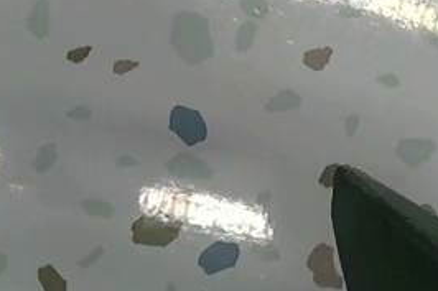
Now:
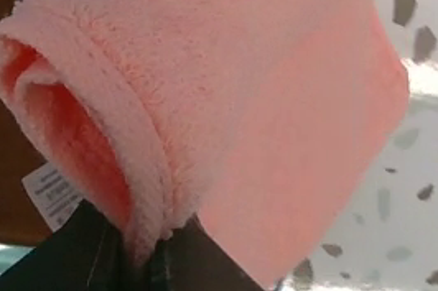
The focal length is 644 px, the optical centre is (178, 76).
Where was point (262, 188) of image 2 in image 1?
out of view
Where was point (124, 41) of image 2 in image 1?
out of view
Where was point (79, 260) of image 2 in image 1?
on the gripper
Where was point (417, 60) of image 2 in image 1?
out of view
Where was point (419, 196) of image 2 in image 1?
out of view
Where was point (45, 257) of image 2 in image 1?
on the gripper
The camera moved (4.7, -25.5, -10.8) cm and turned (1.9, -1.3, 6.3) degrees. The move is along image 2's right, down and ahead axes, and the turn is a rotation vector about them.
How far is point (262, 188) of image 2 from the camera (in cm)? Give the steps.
Same point in image 1: out of view, so can't triangulate
Depth by eye: about 18.5 cm
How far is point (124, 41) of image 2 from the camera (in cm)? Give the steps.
Same point in image 1: out of view, so can't triangulate
Depth by eye: about 11.1 cm
